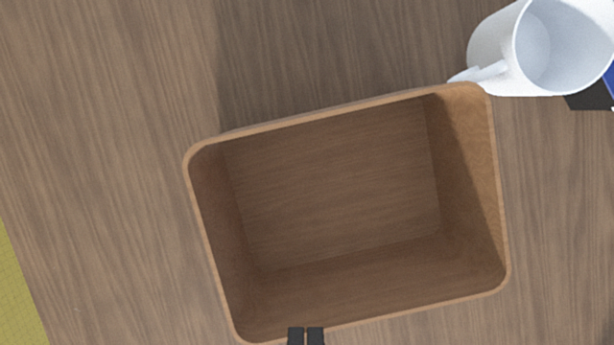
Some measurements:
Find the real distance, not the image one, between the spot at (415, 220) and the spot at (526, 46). Approximately 0.218 metres.
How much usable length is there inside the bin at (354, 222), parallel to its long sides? Approximately 0.222 metres.
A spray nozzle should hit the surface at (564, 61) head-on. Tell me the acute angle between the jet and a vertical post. Approximately 88 degrees.
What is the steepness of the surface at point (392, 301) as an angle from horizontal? Approximately 90 degrees.
